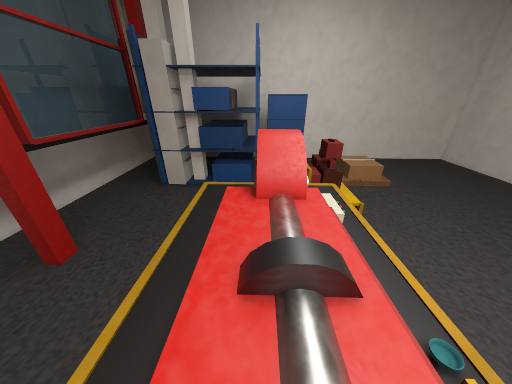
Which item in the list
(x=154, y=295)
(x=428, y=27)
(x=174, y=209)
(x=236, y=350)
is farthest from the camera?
(x=428, y=27)

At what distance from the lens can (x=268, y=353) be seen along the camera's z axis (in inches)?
15.73

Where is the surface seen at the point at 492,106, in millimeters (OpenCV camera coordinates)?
(6115, -2211, 4962)

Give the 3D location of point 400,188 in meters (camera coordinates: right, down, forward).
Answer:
(3.237, -0.078, 4.298)

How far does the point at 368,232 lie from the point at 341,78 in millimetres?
5485

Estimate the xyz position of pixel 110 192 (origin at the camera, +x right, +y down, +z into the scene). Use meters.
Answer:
(-3.097, 0.011, 4.084)

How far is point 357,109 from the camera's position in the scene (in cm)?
580.1

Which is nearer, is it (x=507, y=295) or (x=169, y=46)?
(x=507, y=295)

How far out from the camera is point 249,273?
510mm

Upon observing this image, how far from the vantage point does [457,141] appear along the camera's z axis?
19.142 feet

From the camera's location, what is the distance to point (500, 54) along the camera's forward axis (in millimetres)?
4811

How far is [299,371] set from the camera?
355mm

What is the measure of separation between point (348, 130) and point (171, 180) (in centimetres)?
541.0

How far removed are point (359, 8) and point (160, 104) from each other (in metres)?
5.403

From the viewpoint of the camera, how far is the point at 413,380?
0.362 meters

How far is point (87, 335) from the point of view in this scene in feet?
5.353

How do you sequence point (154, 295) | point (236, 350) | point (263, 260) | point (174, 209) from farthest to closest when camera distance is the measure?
point (174, 209)
point (154, 295)
point (263, 260)
point (236, 350)

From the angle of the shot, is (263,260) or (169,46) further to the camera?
(169,46)

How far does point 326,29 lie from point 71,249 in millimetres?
6966

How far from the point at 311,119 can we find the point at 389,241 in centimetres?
439.6

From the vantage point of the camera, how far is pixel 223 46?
5.211 meters

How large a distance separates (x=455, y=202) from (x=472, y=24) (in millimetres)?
4867

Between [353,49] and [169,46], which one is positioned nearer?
[169,46]
